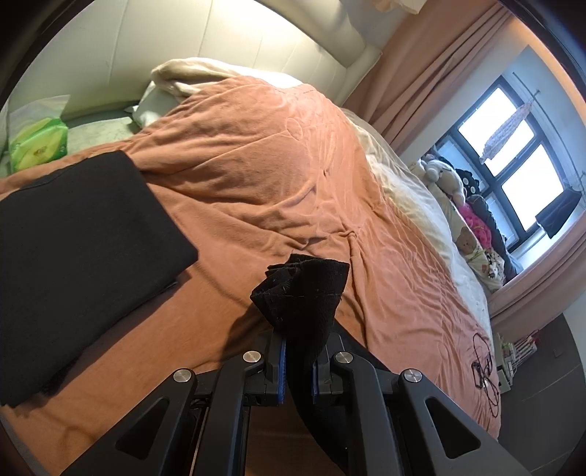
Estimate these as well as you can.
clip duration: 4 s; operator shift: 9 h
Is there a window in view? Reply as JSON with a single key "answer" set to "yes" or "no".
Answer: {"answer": "yes"}
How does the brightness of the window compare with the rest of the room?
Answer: The window is much brighter than the rest of the room and looks washed out.
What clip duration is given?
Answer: The clip duration is 4 s.
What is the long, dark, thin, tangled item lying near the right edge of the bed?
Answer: A black cable
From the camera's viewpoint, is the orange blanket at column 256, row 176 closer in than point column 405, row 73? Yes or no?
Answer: yes
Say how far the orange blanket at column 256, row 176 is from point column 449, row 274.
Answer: about 85.1 cm
